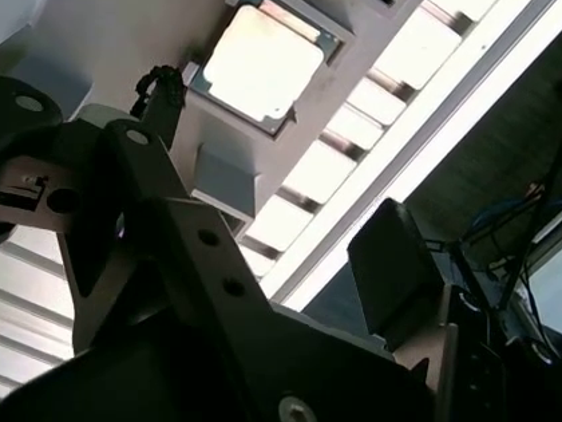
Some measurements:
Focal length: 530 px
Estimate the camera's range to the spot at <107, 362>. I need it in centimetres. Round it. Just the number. 7
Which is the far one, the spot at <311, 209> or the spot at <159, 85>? spot at <311, 209>
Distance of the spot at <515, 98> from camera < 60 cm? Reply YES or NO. NO
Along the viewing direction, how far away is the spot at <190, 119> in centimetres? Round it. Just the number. 26
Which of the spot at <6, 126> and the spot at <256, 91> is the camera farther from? spot at <256, 91>
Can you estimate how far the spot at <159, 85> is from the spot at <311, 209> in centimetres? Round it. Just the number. 18
